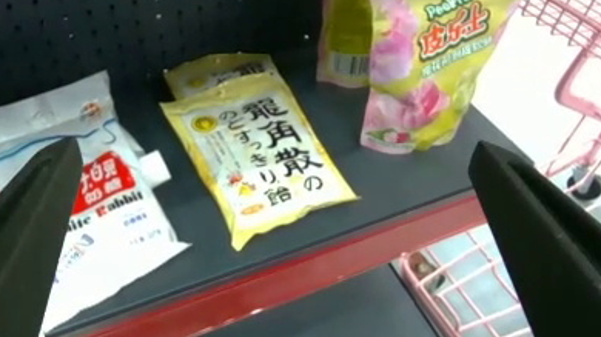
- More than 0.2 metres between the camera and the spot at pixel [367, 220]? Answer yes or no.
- Yes
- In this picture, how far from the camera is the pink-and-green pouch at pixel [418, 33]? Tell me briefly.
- Roughly 0.470 metres.
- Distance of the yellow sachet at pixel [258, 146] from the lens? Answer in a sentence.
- I'd say 0.500 metres.
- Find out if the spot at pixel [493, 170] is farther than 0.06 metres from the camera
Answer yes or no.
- Yes
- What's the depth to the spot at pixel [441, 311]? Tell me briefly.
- Estimated at 0.854 metres.
